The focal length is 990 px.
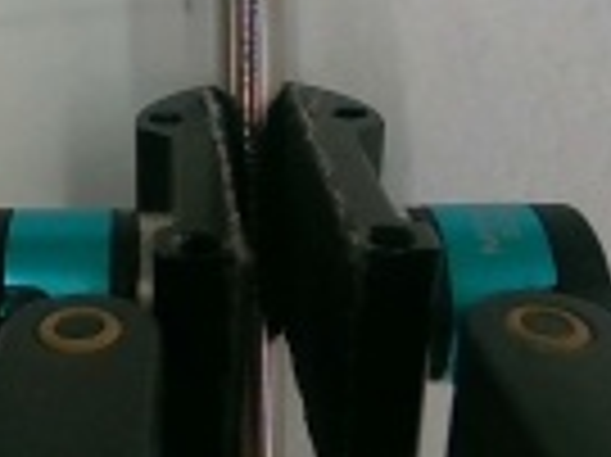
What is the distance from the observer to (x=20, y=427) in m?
0.060

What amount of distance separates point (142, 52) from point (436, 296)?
47 mm

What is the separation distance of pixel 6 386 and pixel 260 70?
54 mm

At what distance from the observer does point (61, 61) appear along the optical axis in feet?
0.347

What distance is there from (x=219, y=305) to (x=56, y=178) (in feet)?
0.131

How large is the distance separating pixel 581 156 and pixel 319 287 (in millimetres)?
46

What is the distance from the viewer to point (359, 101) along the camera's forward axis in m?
0.110

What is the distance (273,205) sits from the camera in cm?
9.5

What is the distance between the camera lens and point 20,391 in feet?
0.206

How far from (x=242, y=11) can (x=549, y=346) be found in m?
0.054

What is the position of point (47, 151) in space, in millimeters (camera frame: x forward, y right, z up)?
(106, -29, 8)

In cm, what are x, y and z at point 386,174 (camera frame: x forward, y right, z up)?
(11.2, 0.9, 0.6)

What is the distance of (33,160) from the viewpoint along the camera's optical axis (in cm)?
10.6

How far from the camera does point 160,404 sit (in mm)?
64

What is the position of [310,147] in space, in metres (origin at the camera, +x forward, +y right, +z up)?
(0.086, 0.000, 0.007)

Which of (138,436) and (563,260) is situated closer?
(138,436)

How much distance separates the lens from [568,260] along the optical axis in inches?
3.33

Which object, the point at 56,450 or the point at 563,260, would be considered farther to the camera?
the point at 563,260

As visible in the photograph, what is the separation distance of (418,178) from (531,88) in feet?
0.053

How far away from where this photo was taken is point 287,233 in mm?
91
